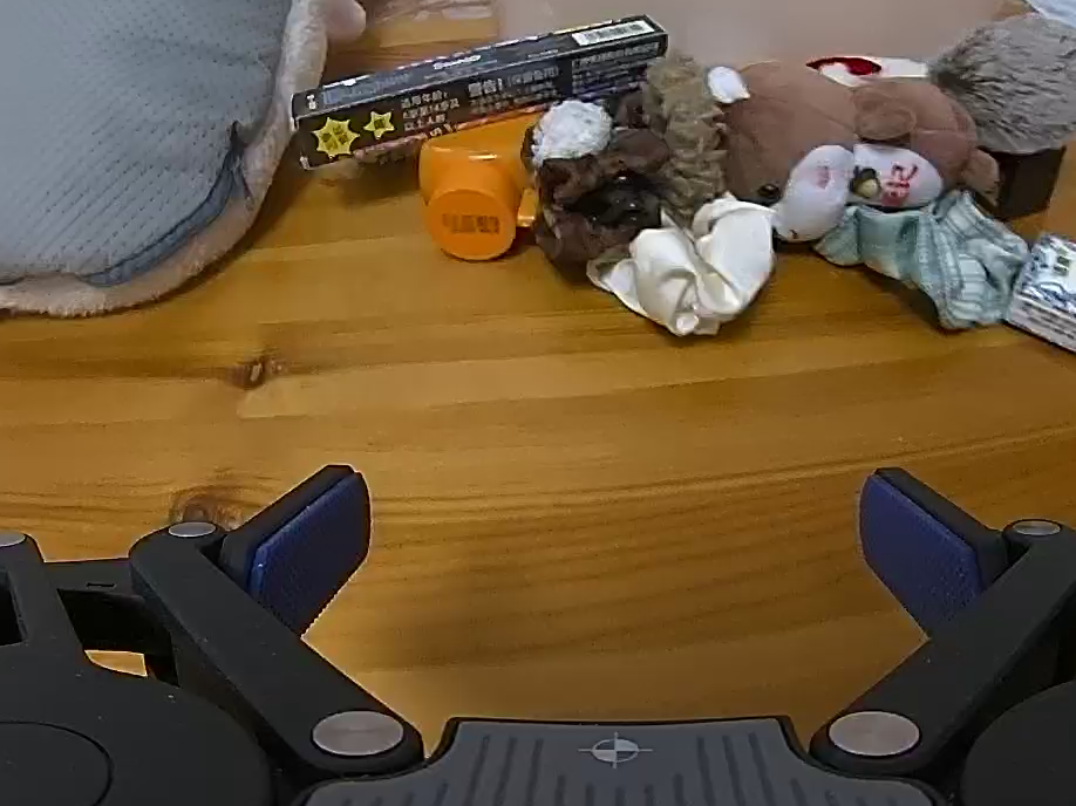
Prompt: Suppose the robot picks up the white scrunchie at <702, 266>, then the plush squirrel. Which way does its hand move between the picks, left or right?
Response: Right.

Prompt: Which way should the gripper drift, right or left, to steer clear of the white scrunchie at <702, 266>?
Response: Left.

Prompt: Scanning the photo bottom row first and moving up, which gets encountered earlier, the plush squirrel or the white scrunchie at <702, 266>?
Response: The white scrunchie.

